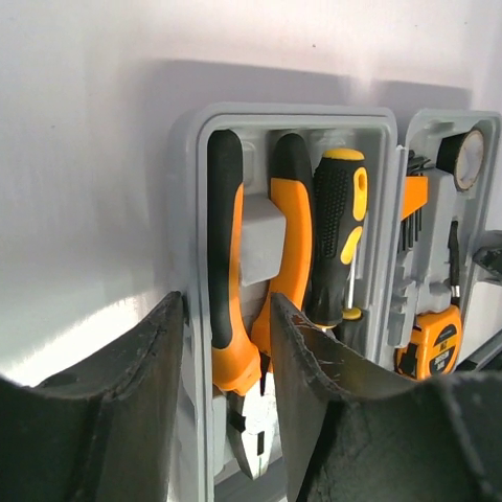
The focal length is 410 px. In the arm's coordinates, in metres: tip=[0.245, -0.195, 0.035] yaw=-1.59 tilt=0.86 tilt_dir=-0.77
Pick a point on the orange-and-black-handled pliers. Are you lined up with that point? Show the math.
Orange-and-black-handled pliers: pixel (242, 375)
Going straight down, the gripper lands at: (223, 301)
Offset right in the image ≈ 0.009 m
Offset up in the image ≈ -0.035 m
Image right, in the arm's axes = (cos(yaw), sin(yaw)) = (cos(-1.59), sin(-1.59)) = (-0.019, -1.000)
Image up, in the arm's axes = (-sin(yaw), cos(yaw)) = (1.000, -0.019)
Move = offset right × image right + offset up × image up = 0.009 × (-0.019, -1.000) + (-0.035) × (1.000, -0.019) = (-0.035, -0.008) m
New position = tip + move = (0.245, -0.195) + (-0.035, -0.008) = (0.210, -0.203) m
Length of the move = √((-0.035)² + (-0.008)²) = 0.036 m
Lined up (within 0.02 m)? 0.036 ≥ 0.02, so no
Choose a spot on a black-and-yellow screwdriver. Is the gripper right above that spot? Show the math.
Black-and-yellow screwdriver: pixel (341, 178)
Going straight down, the gripper lands at: (223, 301)
Offset right in the image ≈ 0.058 m
Offset up in the image ≈ 0.041 m
Image right, in the arm's axes = (cos(yaw), sin(yaw)) = (cos(-1.59), sin(-1.59)) = (-0.019, -1.000)
Image up, in the arm's axes = (-sin(yaw), cos(yaw)) = (1.000, -0.019)
Move = offset right × image right + offset up × image up = 0.058 × (-0.019, -1.000) + 0.041 × (1.000, -0.019) = (0.040, -0.059) m
New position = tip + move = (0.245, -0.195) + (0.040, -0.059) = (0.285, -0.254) m
Length of the move = √(0.040² + (-0.059)²) = 0.071 m
Lined up (within 0.02 m)? 0.071 ≥ 0.02, so no
